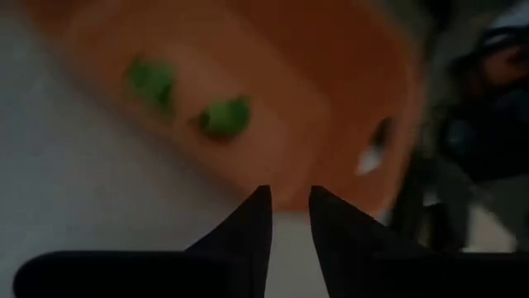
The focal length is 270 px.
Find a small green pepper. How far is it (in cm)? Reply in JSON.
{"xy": [225, 117], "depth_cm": 17.5}
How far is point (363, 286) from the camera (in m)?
0.061
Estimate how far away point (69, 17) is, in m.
0.156
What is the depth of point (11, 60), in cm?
13.9
